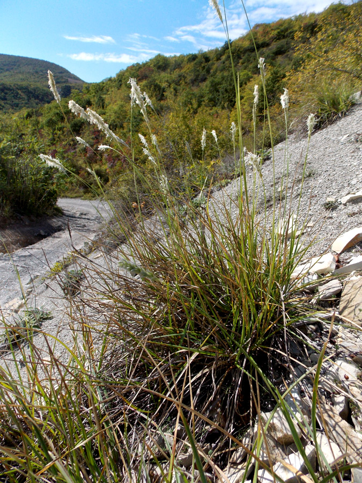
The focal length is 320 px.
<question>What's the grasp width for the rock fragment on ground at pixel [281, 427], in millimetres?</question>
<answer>~85 millimetres</answer>
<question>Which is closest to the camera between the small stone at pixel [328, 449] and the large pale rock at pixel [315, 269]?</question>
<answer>the small stone</answer>
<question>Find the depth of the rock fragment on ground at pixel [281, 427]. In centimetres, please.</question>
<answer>~70.2 centimetres</answer>
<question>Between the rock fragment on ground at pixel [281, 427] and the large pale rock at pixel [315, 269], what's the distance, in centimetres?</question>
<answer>~55.8 centimetres</answer>
